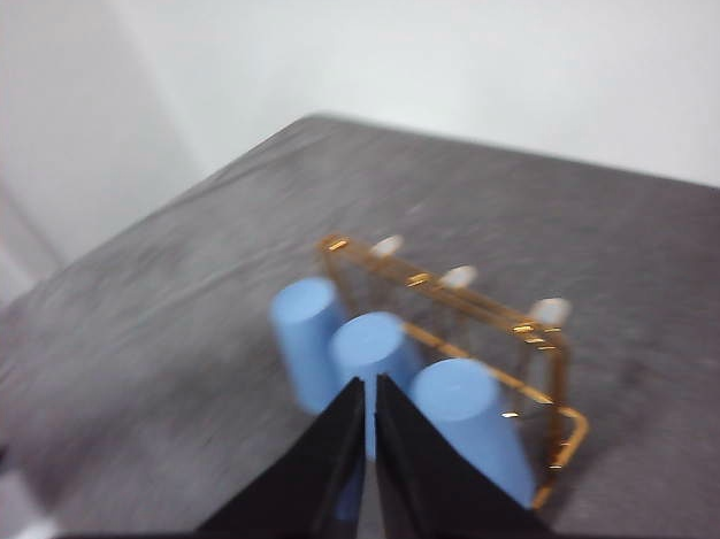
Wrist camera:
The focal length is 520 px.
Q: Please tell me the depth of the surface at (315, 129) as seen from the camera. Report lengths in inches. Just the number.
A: 41.0
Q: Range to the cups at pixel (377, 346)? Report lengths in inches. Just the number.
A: 15.4
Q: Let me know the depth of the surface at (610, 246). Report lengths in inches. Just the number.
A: 24.4
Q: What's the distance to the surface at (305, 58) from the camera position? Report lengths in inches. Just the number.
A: 40.3
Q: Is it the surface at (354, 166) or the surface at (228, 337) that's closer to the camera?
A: surface at (228, 337)
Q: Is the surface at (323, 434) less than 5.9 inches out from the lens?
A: Yes.
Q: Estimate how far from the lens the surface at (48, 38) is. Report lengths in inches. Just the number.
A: 49.4
